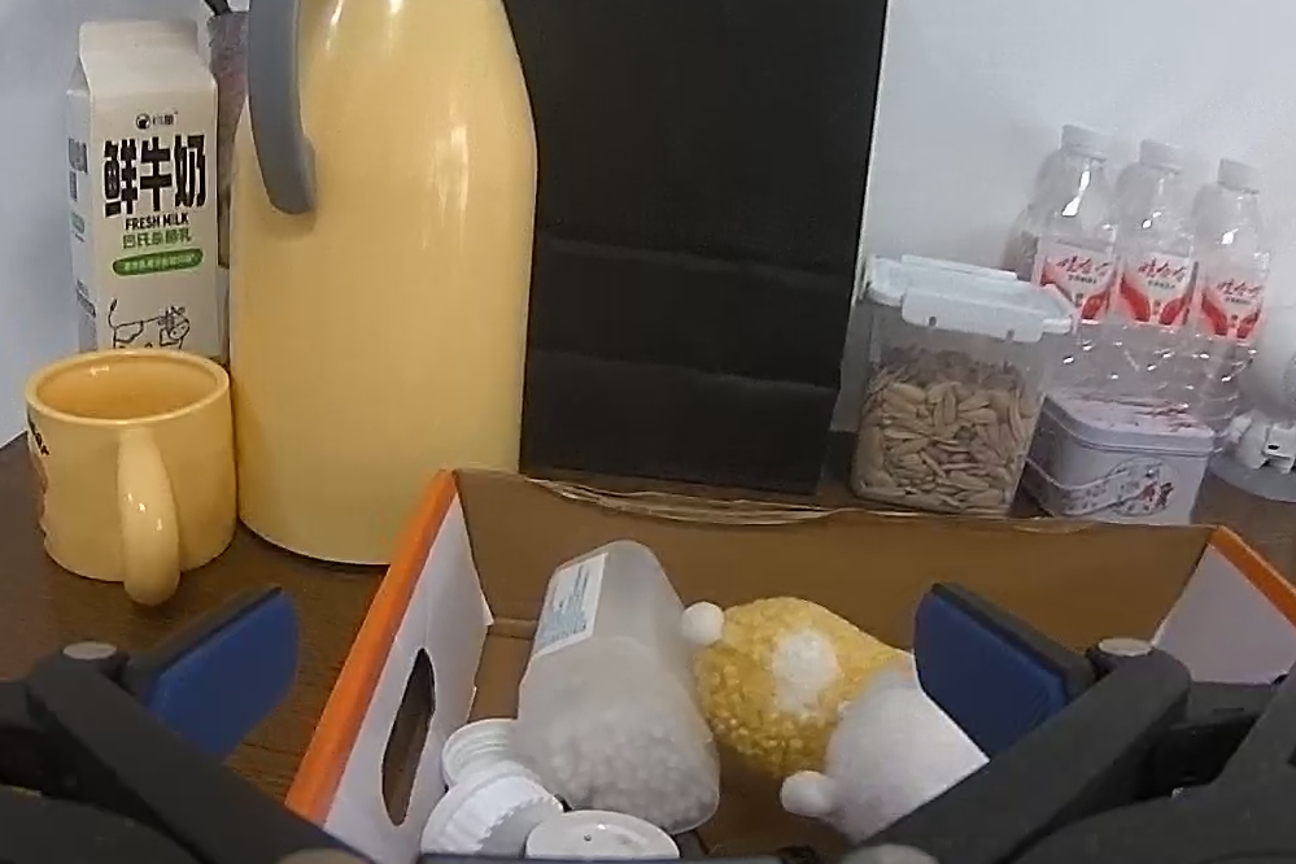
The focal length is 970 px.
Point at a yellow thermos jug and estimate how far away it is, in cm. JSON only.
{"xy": [388, 132], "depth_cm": 36.6}
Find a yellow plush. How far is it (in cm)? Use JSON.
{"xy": [777, 666], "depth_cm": 26.5}
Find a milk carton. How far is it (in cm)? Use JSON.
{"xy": [143, 97], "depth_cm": 44.6}
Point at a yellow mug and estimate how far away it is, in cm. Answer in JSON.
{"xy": [129, 431], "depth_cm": 34.8}
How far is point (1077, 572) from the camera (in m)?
0.359
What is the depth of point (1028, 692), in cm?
10.2
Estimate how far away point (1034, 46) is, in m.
0.576
